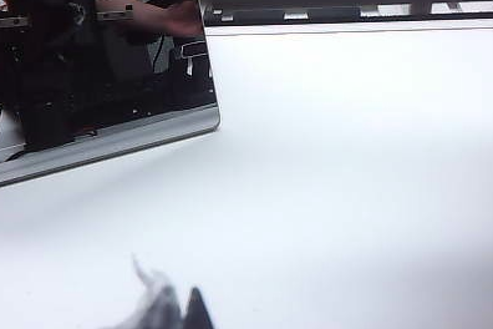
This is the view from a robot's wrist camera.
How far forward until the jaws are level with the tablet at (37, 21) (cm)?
Estimated 22.9 cm.

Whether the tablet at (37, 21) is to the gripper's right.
No

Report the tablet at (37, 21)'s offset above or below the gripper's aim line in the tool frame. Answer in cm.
Move 4.4 cm down.

